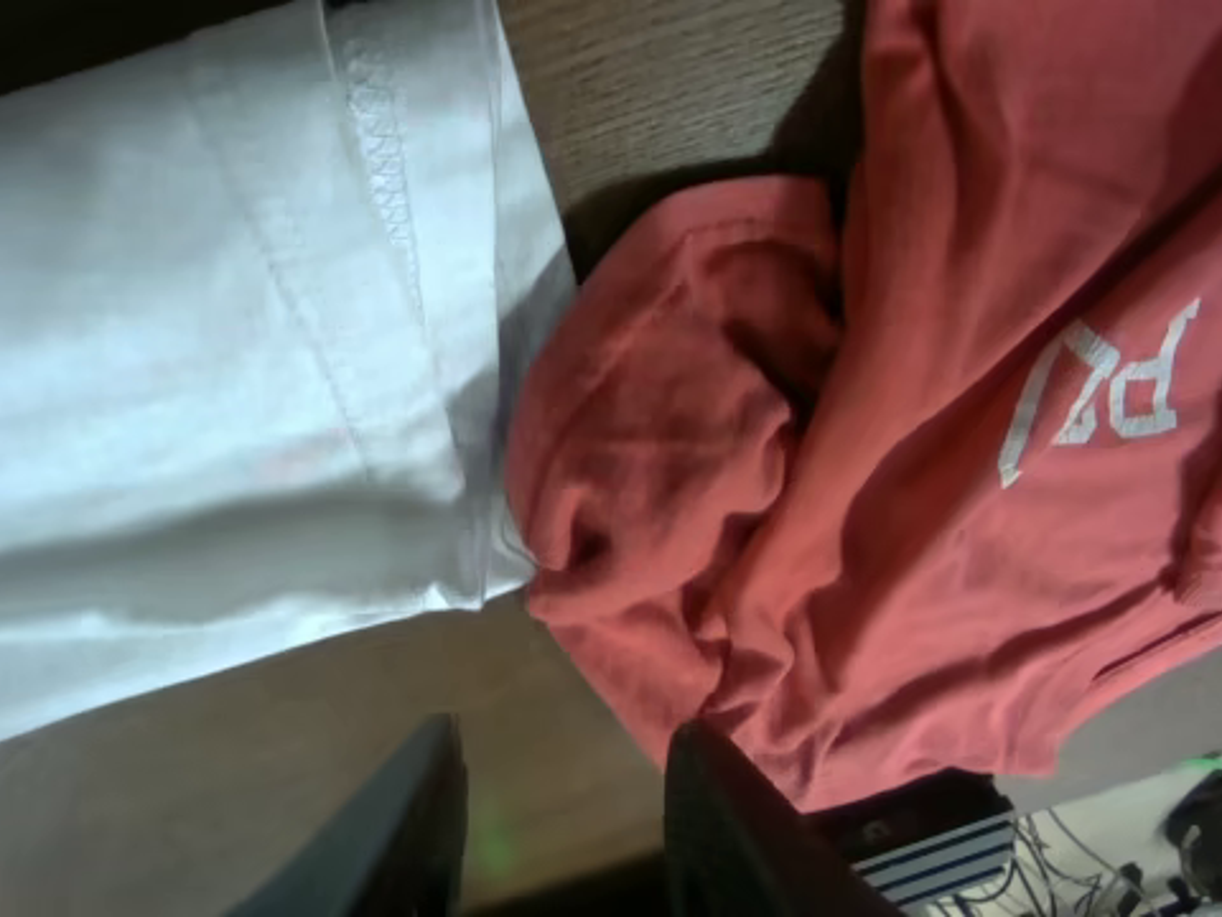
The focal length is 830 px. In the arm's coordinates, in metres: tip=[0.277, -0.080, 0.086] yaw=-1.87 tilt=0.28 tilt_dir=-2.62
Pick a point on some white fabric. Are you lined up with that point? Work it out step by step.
White fabric: pixel (159, 304)
Where the gripper would land: (475, 387)
Gap right in the picture ≈ -0.050 m
Gap up in the picture ≈ 0.027 m
Picture right, in the arm's axes = (cos(yaw), sin(yaw)) = (cos(-1.87), sin(-1.87)) = (-0.295, -0.956)
Picture up, in the arm's axes = (-sin(yaw), cos(yaw)) = (0.956, -0.295)
Move = gap right * picture right + gap up * picture up = -0.050 * (-0.295, -0.956) + 0.027 * (0.956, -0.295) = (0.041, 0.040) m
New position = tip + move = (0.277, -0.080) + (0.041, 0.040) = (0.318, -0.040) m
Distance to move = sqrt(0.041^2 + 0.040^2) = 0.057 m
Lined up (within 0.02 m)? 0.057 >= 0.02, so no
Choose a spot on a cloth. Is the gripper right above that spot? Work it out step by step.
Cloth: pixel (940, 454)
Where the gripper would land: (475, 387)
Gap right in the picture ≈ 0.105 m
Gap up in the picture ≈ -0.026 m
Picture right, in the arm's axes = (cos(yaw), sin(yaw)) = (cos(-1.87), sin(-1.87)) = (-0.295, -0.956)
Picture up, in the arm's axes = (-sin(yaw), cos(yaw)) = (0.956, -0.295)
Move = gap right * picture right + gap up * picture up = 0.105 * (-0.295, -0.956) + (-0.026) * (0.956, -0.295) = (-0.056, -0.093) m
New position = tip + move = (0.277, -0.080) + (-0.056, -0.093) = (0.221, -0.173) m
Distance to move = sqrt((-0.056)^2 + (-0.093)^2) = 0.109 m
Lined up (within 0.02 m)? 0.109 >= 0.02, so no
